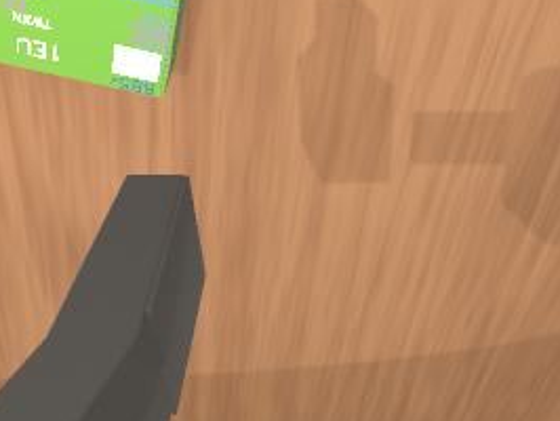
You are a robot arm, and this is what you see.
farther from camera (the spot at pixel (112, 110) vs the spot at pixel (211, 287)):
the spot at pixel (211, 287)
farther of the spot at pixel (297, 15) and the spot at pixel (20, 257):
the spot at pixel (20, 257)
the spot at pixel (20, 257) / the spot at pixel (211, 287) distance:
0.073 m
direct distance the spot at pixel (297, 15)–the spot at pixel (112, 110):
0.070 m
